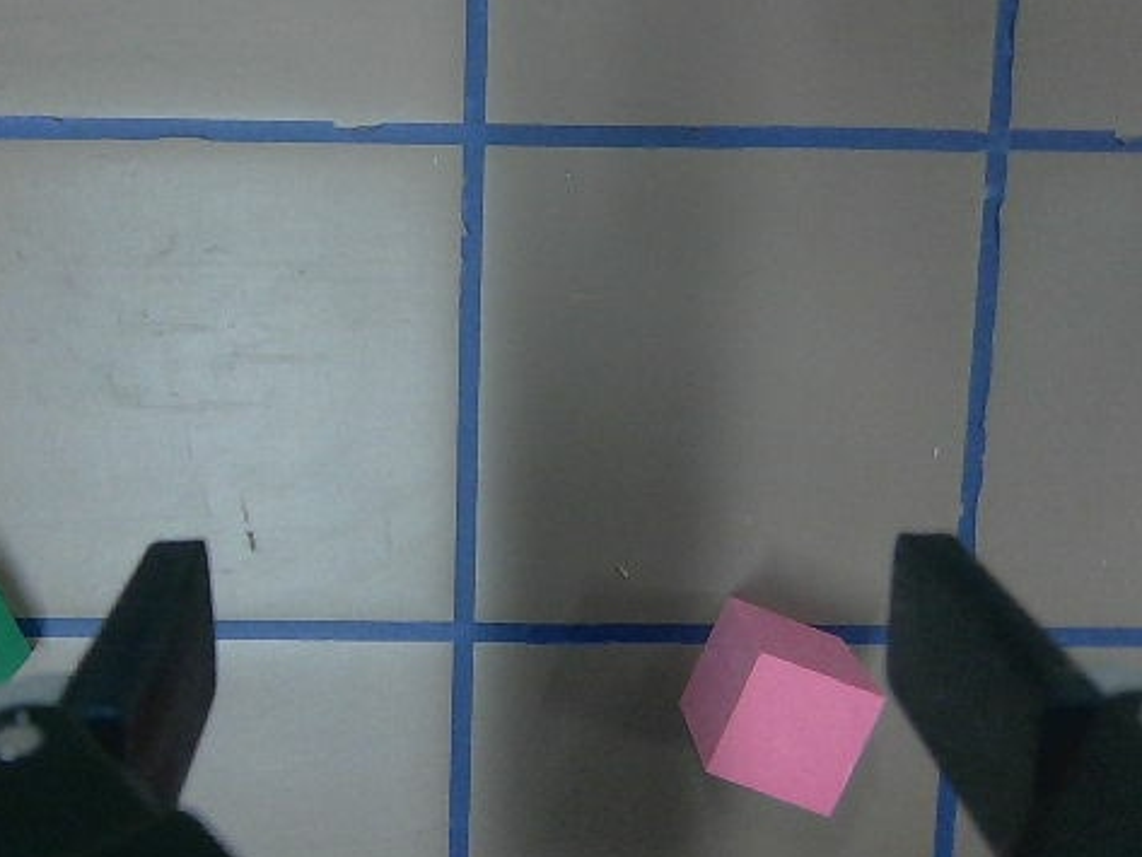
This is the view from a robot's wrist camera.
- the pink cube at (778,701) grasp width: 3.1 inches
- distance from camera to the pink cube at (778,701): 18.8 inches
